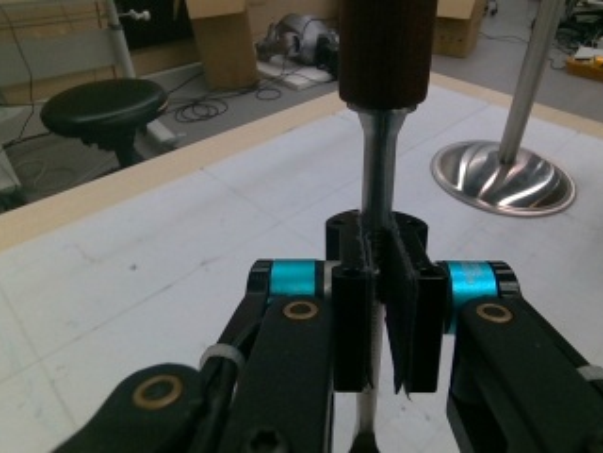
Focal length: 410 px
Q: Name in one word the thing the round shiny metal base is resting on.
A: Table
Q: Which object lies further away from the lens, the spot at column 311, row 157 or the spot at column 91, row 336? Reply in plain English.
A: Farther: the spot at column 311, row 157
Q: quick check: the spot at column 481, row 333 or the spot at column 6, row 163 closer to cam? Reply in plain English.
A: Pretty sure it's the spot at column 481, row 333.
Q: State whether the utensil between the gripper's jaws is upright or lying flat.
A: The utensil is upright.
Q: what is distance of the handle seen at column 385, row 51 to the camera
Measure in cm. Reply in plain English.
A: Roughly 7.8 cm.
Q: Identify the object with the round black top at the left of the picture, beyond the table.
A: It is a stool with a black padded seat.
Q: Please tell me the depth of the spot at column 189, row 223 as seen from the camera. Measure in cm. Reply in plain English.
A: Depth: 37.5 cm.
